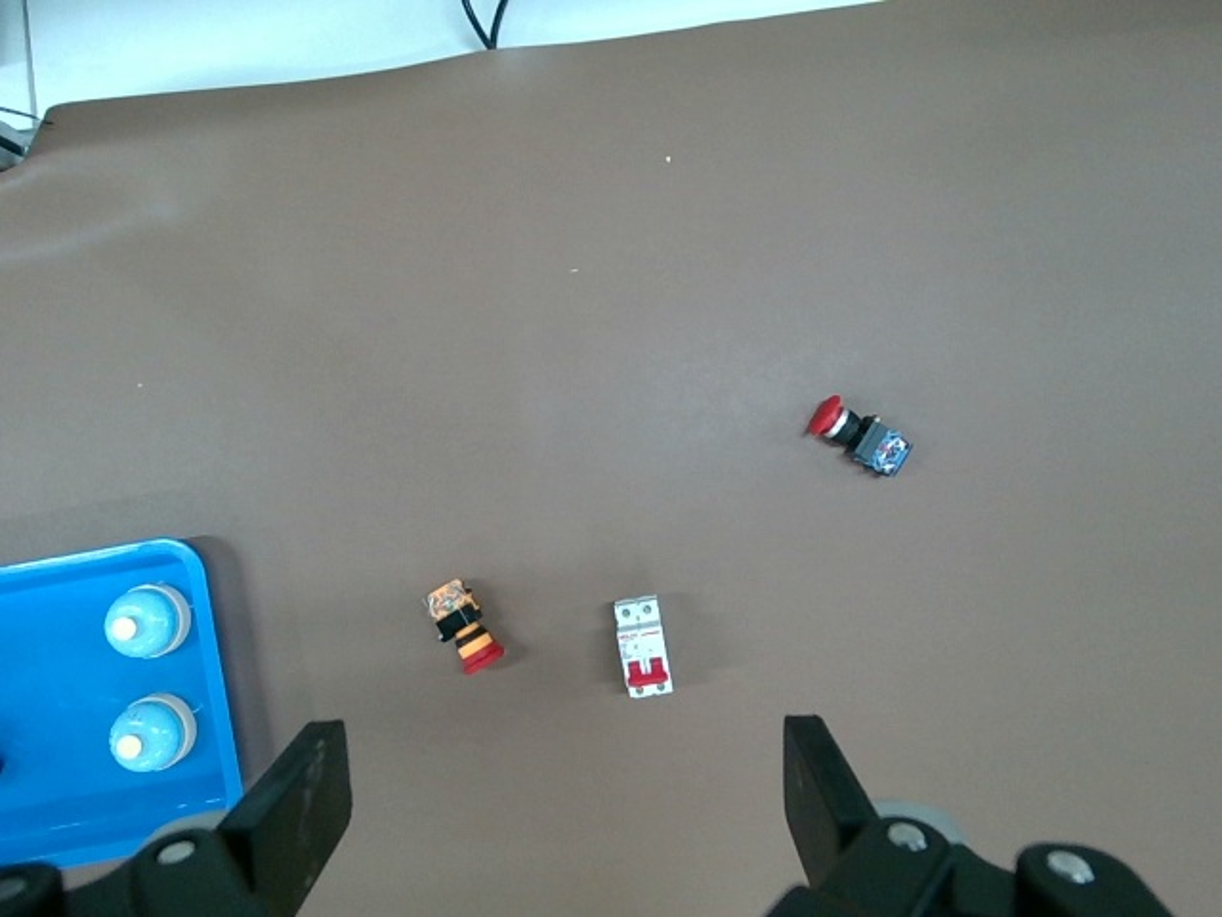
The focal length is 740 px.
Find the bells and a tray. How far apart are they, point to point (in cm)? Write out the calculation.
Bells: pixel (147, 621), depth ≈ 61.9 cm
Tray: pixel (58, 640), depth ≈ 66.0 cm
Difference in the image plane ≈ 11.0 cm
Depth difference = 66.0 − 61.9 = 4.1 cm
Distance = √(difference in the image plane² + depth difference²) = √(11.0² + 4.1²) = 11.7 cm
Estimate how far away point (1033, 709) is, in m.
0.63
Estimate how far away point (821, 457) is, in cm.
63.8
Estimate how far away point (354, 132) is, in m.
0.66
